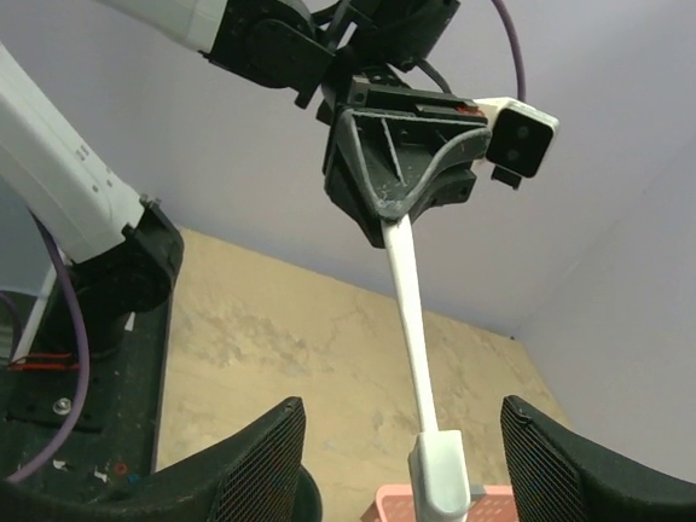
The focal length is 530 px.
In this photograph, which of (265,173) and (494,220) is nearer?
(265,173)

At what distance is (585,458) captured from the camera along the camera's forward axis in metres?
0.08

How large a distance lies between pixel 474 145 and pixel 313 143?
18.20 inches

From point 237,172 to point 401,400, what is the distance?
0.40 meters

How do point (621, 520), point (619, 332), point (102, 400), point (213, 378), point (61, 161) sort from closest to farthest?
point (621, 520)
point (61, 161)
point (102, 400)
point (213, 378)
point (619, 332)

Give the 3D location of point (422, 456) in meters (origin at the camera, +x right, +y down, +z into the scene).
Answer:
(0.023, 0.060, 0.158)

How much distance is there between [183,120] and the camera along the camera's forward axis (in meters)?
0.72

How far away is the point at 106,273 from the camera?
0.45 meters

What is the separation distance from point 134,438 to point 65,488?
7.3 centimetres

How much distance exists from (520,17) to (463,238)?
1.199 ft

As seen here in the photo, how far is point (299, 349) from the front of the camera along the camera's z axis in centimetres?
69.1

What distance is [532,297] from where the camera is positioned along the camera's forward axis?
1036 millimetres

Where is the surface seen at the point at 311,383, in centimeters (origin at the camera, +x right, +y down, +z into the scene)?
(-4.3, 15.0, 65.1)

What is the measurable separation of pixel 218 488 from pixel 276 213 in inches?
29.64

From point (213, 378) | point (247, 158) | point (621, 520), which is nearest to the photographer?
point (621, 520)

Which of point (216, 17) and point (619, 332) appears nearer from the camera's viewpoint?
point (216, 17)

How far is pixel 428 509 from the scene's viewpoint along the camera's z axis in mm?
149

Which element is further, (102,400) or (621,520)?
(102,400)

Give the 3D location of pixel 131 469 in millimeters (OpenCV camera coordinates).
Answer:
(-182, 177, 463)

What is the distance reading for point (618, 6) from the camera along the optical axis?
710 mm

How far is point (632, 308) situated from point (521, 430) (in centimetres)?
88.8

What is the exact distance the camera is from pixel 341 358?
2.368 ft

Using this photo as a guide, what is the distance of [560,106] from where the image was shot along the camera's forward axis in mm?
791
